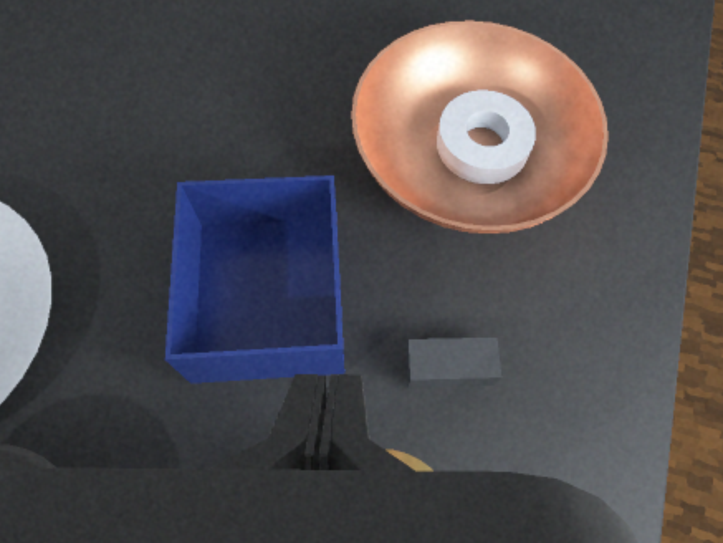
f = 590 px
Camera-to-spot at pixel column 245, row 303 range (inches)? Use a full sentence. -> The range from the camera to the spot at pixel column 245, row 303 is 15.6 in.
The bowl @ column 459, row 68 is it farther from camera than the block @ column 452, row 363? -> yes
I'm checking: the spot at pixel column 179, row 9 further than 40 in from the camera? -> no
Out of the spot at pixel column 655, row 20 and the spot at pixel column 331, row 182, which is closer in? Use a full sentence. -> Looking at the spot at pixel column 655, row 20 and the spot at pixel column 331, row 182, the camera sits closer to the spot at pixel column 331, row 182.
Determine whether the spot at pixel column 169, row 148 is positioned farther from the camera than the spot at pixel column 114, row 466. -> yes
